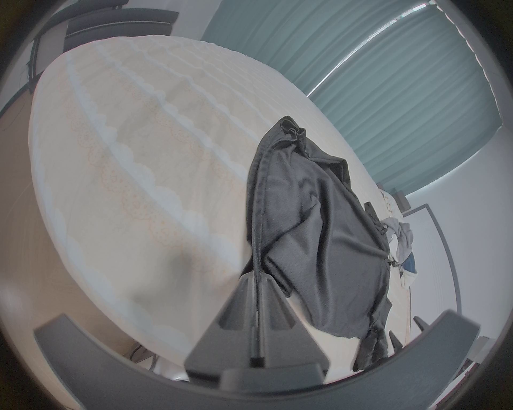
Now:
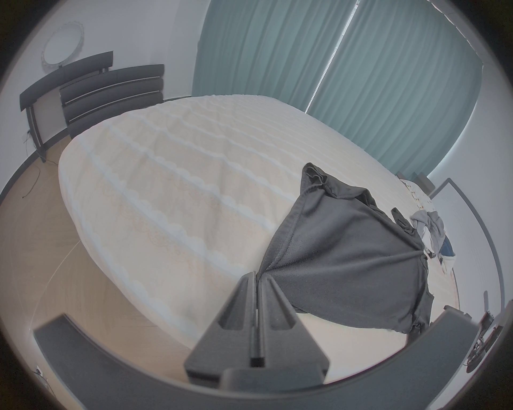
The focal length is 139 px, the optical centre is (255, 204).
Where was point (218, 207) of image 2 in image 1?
[155, 111]
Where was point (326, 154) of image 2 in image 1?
[312, 127]
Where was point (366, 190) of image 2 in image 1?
[344, 161]
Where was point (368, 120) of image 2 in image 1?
[366, 124]
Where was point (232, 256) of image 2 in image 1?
[142, 157]
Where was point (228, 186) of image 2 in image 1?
[180, 99]
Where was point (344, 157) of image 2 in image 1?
[329, 139]
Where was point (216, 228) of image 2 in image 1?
[142, 126]
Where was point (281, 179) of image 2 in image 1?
[247, 116]
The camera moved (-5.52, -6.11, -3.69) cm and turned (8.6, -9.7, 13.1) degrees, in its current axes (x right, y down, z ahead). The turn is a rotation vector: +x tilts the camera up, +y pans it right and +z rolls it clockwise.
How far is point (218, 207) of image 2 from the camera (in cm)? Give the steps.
In image 1: (155, 111)
Lens distortion: too large to triangulate
Depth by eye: about 17.8 cm
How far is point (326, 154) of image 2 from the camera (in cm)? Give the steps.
In image 1: (312, 127)
Lens distortion: too large to triangulate
Depth by eye: about 45.3 cm
